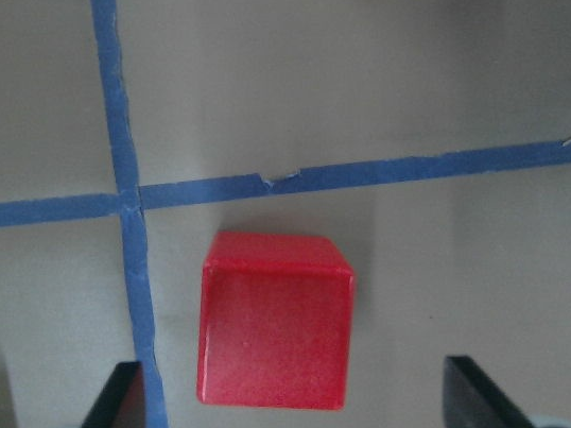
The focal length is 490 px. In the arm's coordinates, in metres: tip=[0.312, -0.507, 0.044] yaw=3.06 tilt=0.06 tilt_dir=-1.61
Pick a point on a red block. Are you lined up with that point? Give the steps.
Red block: pixel (276, 312)
Where the gripper would land: (289, 368)
Error right in the image ~ -0.004 m
Error up in the image ~ 0.019 m
Image right, in the arm's axes = (cos(yaw), sin(yaw)) = (cos(3.06), sin(3.06)) = (-0.997, 0.082)
Image up, in the arm's axes = (-sin(yaw), cos(yaw)) = (-0.082, -0.997)
Move = error right * image right + error up * image up = -0.004 * (-0.997, 0.082) + 0.019 * (-0.082, -0.997) = (0.002, -0.019) m
Target = tip + move = (0.312, -0.507) + (0.002, -0.019) = (0.314, -0.526) m
Distance to move = sqrt(0.002**2 + (-0.019)**2) = 0.019 m
Lined up (within 0.02 m)? 0.019 < 0.02, so yes
